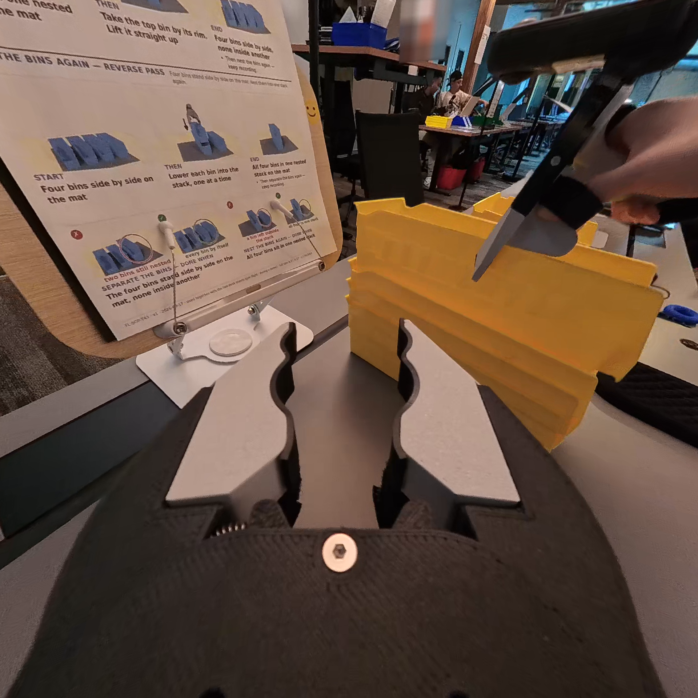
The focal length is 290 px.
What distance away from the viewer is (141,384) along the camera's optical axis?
39.0cm

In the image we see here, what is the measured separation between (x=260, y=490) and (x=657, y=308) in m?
0.28

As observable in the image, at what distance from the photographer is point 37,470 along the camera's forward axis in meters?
0.30

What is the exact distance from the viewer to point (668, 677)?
222 mm

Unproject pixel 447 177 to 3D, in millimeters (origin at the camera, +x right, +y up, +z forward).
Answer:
(1395, 2426, 4153)

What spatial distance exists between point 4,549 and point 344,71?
330.7 centimetres

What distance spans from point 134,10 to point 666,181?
397mm

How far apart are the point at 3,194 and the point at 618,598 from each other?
33.2cm

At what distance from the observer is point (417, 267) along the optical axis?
311mm

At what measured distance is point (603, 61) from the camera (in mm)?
197

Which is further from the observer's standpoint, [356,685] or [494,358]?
[494,358]

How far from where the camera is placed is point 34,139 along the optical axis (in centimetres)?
19.4

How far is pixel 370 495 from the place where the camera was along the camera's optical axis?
0.30 m

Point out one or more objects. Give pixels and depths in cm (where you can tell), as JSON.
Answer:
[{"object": "white stand", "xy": [227, 351], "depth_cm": 43.1}, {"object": "blue ring", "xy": [680, 313]}, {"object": "instruction sheet", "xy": [150, 170], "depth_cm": 24.4}]

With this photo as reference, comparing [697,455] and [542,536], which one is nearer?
[542,536]

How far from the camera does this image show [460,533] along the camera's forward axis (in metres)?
0.06

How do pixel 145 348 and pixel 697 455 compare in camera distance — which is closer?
pixel 145 348

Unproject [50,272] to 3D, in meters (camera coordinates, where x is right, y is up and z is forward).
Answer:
(-0.215, 0.055, 0.211)
